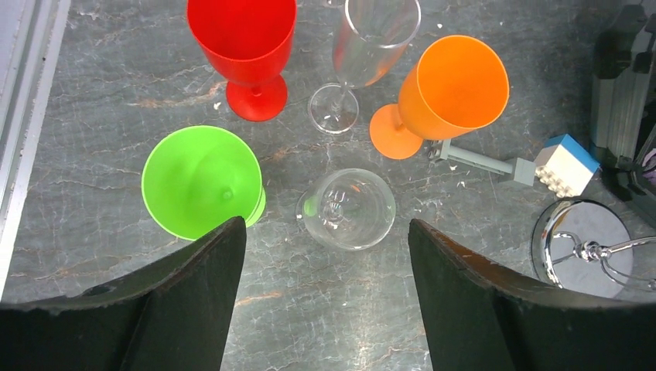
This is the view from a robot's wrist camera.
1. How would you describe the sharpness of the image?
Reasonably clear, slightly soft
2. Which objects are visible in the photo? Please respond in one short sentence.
The photo shows red, orange and green cups, two clear glasses, a blue-and-white block, a grey rod-like piece, a round shiny metal object and dark gripper fingers.
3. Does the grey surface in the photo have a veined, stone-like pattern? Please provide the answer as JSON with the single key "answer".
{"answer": "yes"}
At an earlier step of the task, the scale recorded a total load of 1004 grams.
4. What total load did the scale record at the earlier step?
1004 grams
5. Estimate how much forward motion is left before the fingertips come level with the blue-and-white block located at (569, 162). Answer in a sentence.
The remaining forward travel before the fingers are even with the blue-and-white block located at (569, 162) is 224 mm.
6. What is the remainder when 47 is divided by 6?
5
